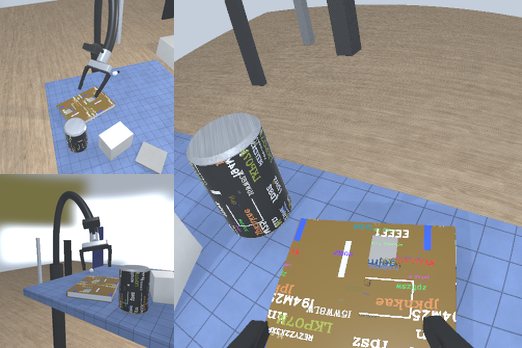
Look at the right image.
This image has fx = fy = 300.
Pick the nearer of point (346, 118) and the book at pixel (355, 337). Answer in a sentence.
Answer: That's the book at pixel (355, 337).
Could you figure out which of point (496, 173) and the can at pixel (240, 174) is farther away? Answer in a sentence.
Answer: That would be point (496, 173).
How far is point (451, 298) from where the picture was taken? (in centimetres) Tell me briefly.
Answer: About 20.7 cm from the camera.
What depth does the camera see point (242, 253) at? (in centimetres) Answer in a sentence.
Answer: I'd estimate 28.9 cm.
Say whether point (511, 238) is located less than 60 cm from the camera that shot this.
Answer: Yes.
Determine whether point (373, 51) is located at a distance greater than 200 cm from the camera.
Answer: Yes.
